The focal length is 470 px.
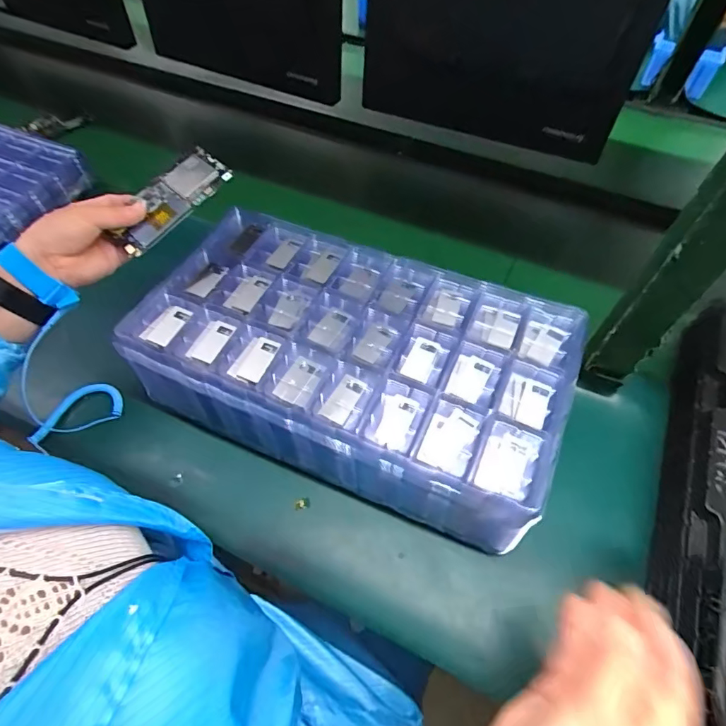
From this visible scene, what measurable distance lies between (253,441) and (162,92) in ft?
2.570

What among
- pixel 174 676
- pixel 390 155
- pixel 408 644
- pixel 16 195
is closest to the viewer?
pixel 174 676

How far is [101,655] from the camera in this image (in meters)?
0.200

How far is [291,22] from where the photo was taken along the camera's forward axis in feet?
3.311

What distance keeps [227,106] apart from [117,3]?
0.316 m

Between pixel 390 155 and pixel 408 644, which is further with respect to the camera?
pixel 390 155

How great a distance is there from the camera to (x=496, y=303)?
17.64 inches

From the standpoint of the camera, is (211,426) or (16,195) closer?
(211,426)

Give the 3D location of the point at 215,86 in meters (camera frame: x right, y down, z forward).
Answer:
(-0.277, -0.517, 0.872)

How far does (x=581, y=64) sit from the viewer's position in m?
0.642

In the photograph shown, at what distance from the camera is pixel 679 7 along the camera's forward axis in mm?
1043

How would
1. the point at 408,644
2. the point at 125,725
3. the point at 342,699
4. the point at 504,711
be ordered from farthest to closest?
1. the point at 342,699
2. the point at 408,644
3. the point at 504,711
4. the point at 125,725

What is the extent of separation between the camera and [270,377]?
0.404 m

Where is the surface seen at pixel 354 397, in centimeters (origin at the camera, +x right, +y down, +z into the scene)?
(-0.7, 2.9, 39.5)

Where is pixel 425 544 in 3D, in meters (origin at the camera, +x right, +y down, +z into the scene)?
(0.058, 0.168, 0.431)

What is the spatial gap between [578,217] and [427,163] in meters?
0.267

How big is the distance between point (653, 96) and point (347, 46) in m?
0.640

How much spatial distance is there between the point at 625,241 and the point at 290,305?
59.7cm

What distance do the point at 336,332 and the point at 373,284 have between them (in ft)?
0.236

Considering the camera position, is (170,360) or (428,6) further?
(428,6)

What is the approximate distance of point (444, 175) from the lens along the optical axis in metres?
0.802

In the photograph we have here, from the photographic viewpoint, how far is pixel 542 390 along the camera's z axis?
397mm

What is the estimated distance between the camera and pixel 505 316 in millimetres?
445
